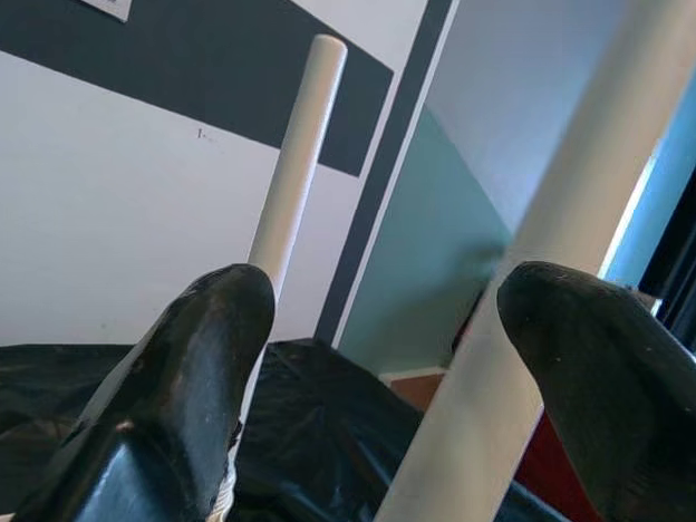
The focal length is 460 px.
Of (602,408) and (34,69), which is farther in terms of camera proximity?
(34,69)

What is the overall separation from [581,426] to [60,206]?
0.642 meters

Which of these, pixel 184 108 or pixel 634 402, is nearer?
pixel 634 402

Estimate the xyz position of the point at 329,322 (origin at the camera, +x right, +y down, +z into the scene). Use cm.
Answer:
(-4.1, 13.7, 100.5)

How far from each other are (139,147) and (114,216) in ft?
0.331

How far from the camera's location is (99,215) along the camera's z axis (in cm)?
60.6

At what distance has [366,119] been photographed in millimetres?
900

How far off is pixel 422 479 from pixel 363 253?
2.896 feet

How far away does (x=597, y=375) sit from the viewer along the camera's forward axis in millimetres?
70

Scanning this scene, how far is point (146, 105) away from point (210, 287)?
601 millimetres

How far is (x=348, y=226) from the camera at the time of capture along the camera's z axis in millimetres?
970

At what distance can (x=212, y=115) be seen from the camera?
661 mm

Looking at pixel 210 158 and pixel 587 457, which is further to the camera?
pixel 210 158

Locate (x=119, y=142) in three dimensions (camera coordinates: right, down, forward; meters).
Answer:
(-0.294, -0.153, 0.585)

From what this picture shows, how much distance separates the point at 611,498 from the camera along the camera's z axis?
0.218ft

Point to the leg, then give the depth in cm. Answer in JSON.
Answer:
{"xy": [527, 331], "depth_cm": 9.1}

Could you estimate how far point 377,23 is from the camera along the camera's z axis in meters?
0.849

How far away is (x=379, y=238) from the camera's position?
1.122m
